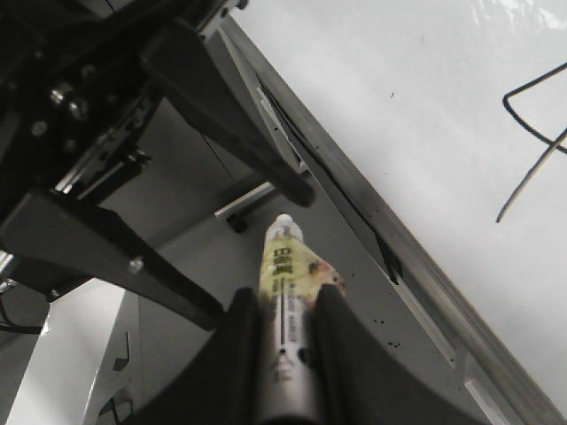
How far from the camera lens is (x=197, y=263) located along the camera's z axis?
140.7cm

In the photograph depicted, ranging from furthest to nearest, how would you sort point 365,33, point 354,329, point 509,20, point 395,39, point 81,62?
point 365,33 > point 395,39 > point 509,20 > point 81,62 > point 354,329

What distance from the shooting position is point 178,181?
1290mm

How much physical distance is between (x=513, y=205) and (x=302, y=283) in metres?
0.17

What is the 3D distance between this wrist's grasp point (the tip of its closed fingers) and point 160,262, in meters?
0.07

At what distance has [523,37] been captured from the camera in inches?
8.85

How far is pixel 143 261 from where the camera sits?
0.15 m

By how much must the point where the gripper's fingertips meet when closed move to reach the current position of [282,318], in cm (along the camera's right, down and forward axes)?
(-0.2, -0.5, -1.8)

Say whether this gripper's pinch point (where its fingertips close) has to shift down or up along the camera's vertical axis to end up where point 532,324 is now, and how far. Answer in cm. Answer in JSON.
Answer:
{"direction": "down", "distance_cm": 3.1}

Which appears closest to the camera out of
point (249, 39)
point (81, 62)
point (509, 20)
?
point (81, 62)

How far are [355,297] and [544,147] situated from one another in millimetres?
1010

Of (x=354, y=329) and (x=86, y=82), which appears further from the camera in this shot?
(x=86, y=82)

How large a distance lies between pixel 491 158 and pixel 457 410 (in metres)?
0.21

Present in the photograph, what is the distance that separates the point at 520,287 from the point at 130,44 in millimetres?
221

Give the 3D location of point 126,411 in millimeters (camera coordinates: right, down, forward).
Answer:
(-203, 263, 552)

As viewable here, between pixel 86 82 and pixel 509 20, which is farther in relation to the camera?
pixel 509 20

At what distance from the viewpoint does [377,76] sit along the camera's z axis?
313 millimetres

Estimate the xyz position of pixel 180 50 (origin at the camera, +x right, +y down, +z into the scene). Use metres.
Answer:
(-0.041, -0.058, 0.166)

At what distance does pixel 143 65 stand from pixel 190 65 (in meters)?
0.02

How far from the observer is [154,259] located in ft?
0.53

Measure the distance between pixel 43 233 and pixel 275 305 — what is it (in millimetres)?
96

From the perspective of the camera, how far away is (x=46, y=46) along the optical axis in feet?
0.46

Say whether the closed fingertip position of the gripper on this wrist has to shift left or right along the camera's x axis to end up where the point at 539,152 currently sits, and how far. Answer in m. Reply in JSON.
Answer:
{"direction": "right", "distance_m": 0.127}

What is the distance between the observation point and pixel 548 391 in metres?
0.22

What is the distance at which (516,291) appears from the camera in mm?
235

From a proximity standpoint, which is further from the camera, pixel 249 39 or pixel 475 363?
pixel 249 39

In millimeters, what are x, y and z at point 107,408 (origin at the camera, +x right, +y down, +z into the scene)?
(-213, 244, 519)
